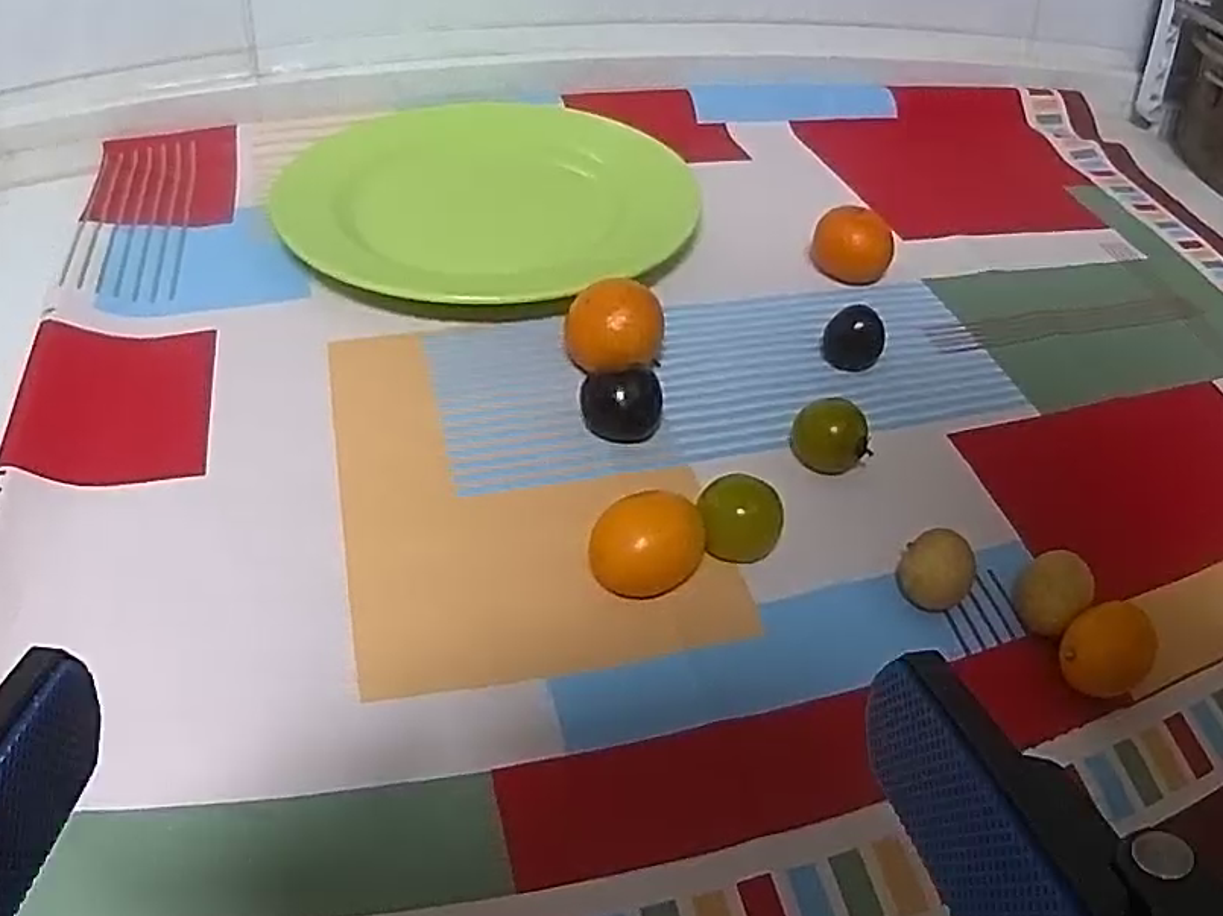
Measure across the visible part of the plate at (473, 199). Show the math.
Real span ≈ 22.0 cm
Edge pixels: (268, 204), (699, 204)
Apparent span = 699 - 268 = 431 px
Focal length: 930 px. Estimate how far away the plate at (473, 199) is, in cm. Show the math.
Depth = focal length * real span / apparent span = 930 * 22.0 / 431 = 47.5 cm
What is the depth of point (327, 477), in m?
0.336
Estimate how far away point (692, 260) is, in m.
0.449
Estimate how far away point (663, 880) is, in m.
0.215
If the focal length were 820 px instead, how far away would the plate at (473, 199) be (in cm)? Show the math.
Depth = focal length * real span / apparent span = 820 * 22.0 / 431 = 41.9 cm
